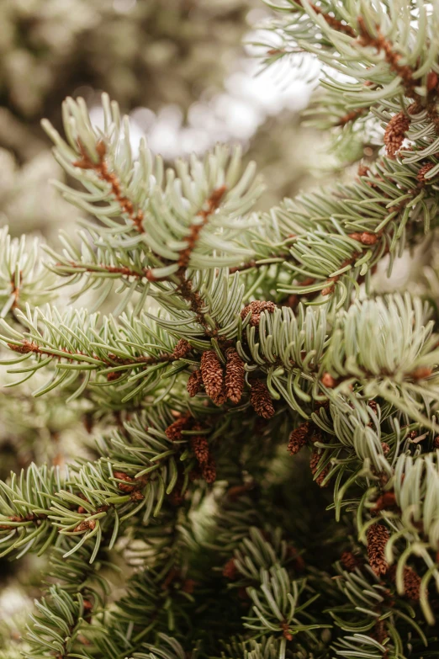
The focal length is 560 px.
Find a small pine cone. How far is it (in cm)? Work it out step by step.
Pixel: (234, 376)
Edges: (234, 348), (235, 402)
Size in the image = sqrt((235 - 234)^2 + (402 - 348)^2) = 54 px
Real size: about 2.5 cm
Distance = focal length * real size / size in the image = 560 * 2.5 / 54 = 25.9 cm
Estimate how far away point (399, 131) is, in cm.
26.3
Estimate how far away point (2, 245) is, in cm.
31.7
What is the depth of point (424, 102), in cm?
25.3
